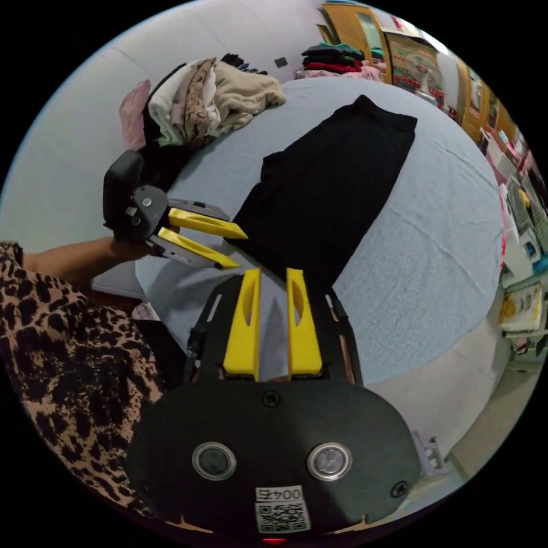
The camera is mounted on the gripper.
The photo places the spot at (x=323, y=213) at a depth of 0.24 metres.
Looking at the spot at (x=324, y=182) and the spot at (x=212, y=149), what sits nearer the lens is the spot at (x=324, y=182).
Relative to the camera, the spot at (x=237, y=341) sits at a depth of 0.07 metres.
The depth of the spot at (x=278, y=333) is 0.25 metres.
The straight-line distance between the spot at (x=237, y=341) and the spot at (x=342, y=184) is 0.30 metres.
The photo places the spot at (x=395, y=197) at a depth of 0.21 metres.
